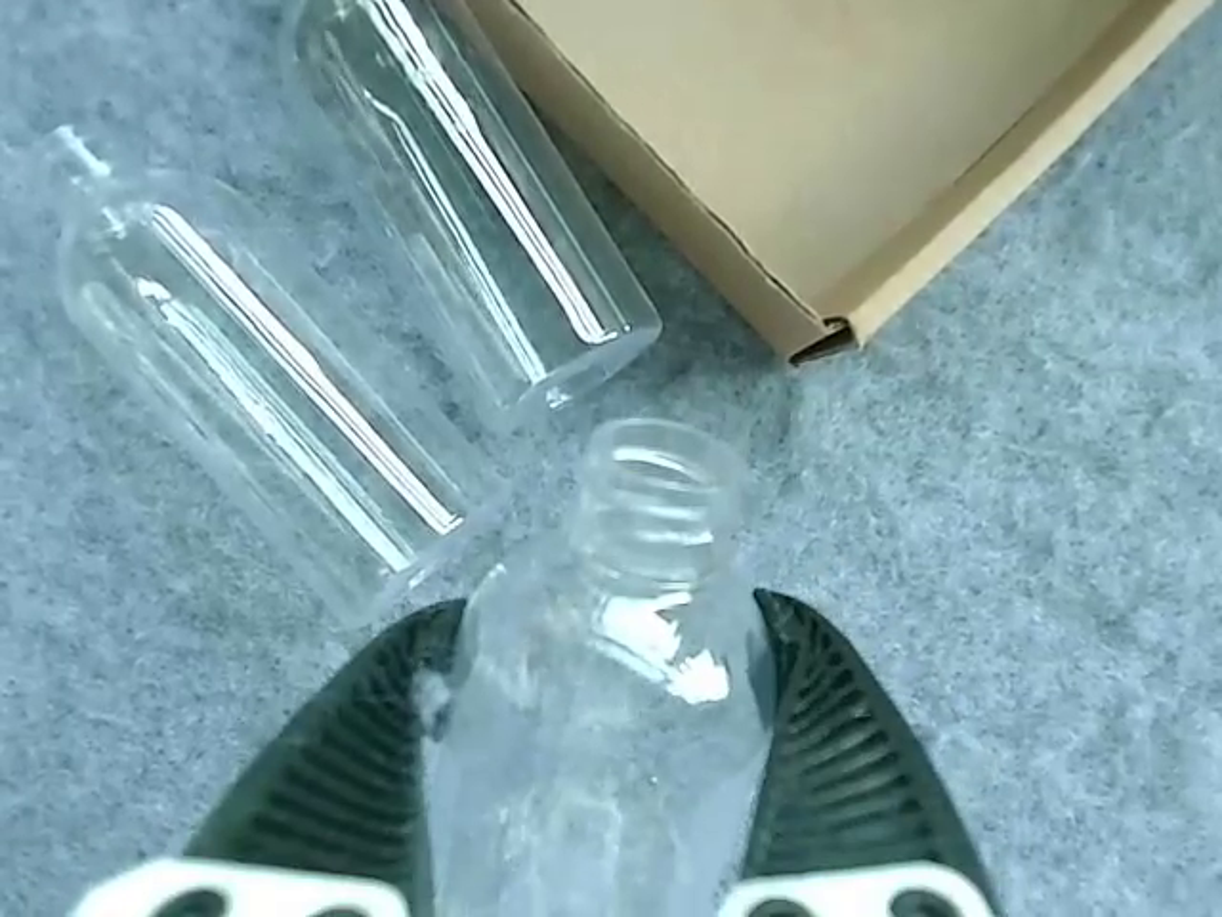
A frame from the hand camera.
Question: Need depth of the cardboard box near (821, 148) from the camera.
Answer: 20.2cm

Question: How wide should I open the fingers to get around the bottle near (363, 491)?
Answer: 4.6cm

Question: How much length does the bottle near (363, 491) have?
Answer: 12.7cm

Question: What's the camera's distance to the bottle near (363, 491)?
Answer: 19.1cm

